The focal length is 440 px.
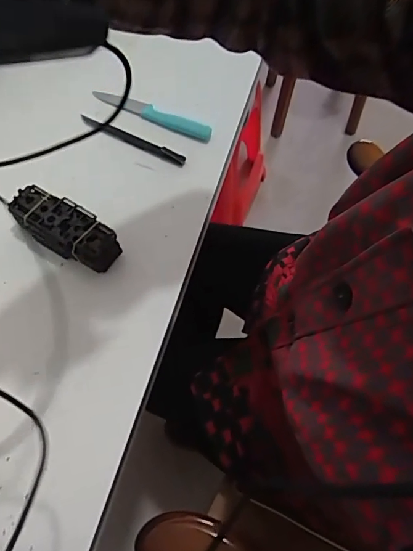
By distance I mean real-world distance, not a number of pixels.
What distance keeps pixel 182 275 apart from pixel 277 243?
14.12 inches

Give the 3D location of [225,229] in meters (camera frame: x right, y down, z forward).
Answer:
(0.034, -0.083, 0.791)

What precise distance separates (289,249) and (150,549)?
407mm

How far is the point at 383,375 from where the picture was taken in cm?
24.1

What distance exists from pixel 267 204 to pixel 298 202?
0.367ft

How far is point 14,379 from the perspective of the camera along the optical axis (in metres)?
0.420

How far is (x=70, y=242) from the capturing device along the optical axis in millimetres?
448

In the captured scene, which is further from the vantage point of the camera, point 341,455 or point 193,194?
point 193,194

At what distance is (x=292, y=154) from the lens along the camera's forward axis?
4.984ft

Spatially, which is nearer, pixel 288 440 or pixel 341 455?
pixel 341 455

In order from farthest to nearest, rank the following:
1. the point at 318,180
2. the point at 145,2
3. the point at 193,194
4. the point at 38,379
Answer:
the point at 318,180 > the point at 193,194 > the point at 38,379 > the point at 145,2

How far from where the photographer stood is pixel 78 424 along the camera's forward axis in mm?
415

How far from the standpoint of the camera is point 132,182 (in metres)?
0.541

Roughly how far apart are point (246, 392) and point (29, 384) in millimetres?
262

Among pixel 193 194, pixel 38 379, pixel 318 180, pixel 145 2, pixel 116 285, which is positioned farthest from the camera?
pixel 318 180

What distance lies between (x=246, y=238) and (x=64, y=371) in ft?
1.480

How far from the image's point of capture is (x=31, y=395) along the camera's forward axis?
41.0cm

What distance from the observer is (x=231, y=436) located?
566mm

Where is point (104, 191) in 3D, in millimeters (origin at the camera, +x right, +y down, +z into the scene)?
(-124, -101, 529)

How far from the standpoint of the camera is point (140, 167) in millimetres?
552

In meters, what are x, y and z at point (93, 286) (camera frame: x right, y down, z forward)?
(-0.123, 0.012, 0.475)

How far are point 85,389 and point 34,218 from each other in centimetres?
18.8

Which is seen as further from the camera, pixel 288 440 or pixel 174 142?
pixel 174 142
